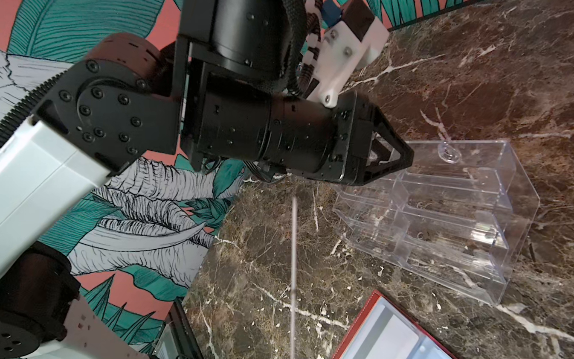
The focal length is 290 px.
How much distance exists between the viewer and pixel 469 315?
0.27 m

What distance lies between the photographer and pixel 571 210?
0.25 meters

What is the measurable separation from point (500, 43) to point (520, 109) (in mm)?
109

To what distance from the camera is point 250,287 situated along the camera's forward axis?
547mm

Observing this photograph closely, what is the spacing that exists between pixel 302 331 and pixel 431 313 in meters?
0.19

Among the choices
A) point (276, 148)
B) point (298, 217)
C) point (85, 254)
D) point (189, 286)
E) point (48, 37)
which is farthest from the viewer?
point (189, 286)

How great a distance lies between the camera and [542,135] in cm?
29.7

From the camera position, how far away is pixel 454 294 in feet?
0.93

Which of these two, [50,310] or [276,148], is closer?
[276,148]

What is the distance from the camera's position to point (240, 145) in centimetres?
21.5

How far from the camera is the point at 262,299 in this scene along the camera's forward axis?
508 millimetres

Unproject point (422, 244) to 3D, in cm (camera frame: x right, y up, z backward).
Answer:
(16.2, -7.3, -33.4)

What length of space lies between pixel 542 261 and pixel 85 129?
0.37 metres

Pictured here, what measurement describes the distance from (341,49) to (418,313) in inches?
10.32

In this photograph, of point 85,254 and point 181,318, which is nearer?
point 85,254

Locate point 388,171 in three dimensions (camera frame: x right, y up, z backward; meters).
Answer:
(0.095, 0.006, -0.269)

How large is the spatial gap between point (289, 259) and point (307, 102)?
32.4cm

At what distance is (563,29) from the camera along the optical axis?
0.33 m

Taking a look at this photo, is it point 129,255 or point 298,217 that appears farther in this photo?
point 129,255

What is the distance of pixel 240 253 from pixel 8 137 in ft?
1.57

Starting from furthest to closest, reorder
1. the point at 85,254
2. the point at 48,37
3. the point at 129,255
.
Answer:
the point at 129,255 → the point at 85,254 → the point at 48,37

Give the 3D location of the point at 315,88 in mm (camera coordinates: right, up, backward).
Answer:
(25, 71, -252)

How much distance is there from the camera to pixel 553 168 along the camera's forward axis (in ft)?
0.90
